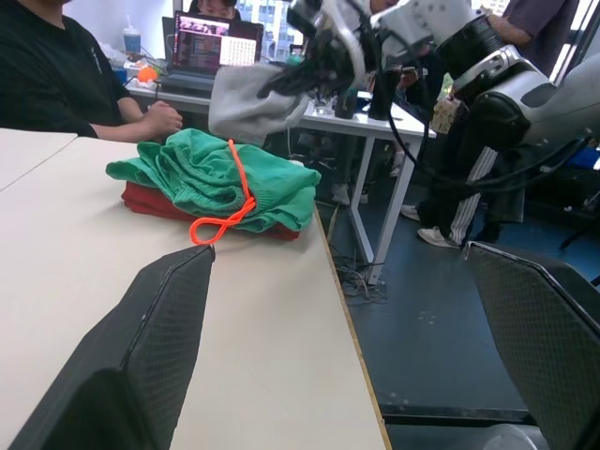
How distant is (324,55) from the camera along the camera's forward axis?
0.35 meters

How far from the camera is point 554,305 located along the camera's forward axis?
6.8 cm

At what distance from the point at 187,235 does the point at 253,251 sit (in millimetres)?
73

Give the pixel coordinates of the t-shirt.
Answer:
(149,200)

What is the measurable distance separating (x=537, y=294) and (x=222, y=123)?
0.37 metres

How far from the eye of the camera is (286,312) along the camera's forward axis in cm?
31.6

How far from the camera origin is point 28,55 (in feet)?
2.71

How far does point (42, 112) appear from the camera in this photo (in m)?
0.82

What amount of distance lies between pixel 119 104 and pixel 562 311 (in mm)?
1061

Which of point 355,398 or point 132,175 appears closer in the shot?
point 355,398

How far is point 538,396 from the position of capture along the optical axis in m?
0.07

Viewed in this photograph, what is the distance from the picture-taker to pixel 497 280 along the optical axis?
8.7 centimetres

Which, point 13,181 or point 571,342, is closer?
point 571,342

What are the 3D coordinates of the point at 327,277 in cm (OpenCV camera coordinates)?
(2.8, 5.4, 37.1)

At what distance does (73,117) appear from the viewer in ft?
2.75

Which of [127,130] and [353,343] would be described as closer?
[353,343]

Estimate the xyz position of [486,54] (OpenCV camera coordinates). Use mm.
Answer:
(171, -156, 333)

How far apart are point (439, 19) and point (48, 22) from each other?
3.124ft
